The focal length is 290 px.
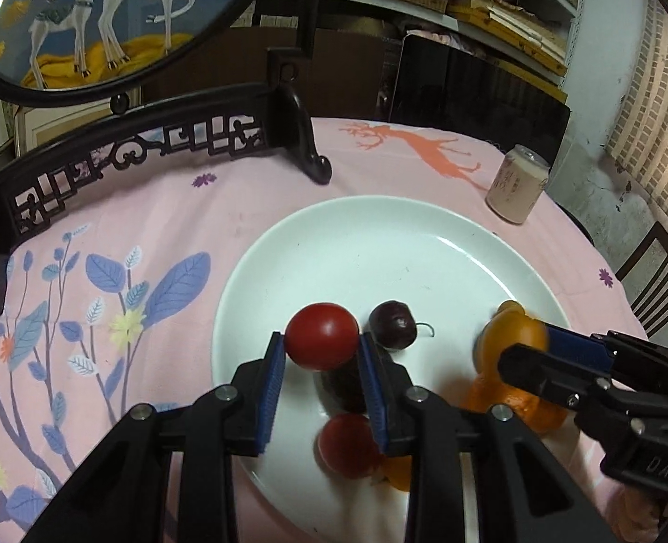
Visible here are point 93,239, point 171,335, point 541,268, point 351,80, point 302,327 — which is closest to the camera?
point 302,327

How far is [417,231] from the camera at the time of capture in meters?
0.24

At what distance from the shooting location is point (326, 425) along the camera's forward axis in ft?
0.38

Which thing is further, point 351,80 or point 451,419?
point 351,80

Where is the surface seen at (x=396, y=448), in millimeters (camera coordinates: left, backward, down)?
(-17, -66, 48)

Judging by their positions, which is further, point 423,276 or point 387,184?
point 387,184

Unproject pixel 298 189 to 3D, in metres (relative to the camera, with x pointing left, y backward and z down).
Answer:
(0.035, -0.281, -0.082)

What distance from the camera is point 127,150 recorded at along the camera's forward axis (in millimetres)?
206

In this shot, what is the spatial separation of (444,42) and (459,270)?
1.05 metres

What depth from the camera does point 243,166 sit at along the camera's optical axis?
0.948 feet

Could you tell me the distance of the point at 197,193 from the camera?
0.25m

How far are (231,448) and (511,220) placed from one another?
1.231 ft

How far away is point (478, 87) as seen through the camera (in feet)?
2.65

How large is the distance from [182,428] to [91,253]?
0.678 feet

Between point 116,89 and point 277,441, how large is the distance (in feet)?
0.93

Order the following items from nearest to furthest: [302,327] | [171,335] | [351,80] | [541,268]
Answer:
[302,327] < [171,335] < [541,268] < [351,80]

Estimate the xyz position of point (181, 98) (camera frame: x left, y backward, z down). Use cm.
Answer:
(14.1, -20.5, -16.2)

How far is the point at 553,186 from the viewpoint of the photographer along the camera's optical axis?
1.17 metres

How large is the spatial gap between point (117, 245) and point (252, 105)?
0.637ft

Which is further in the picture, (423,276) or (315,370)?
(423,276)

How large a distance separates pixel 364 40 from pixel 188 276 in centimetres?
96.7

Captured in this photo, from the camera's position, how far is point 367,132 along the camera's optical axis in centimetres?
40.8

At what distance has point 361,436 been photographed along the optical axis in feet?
0.36
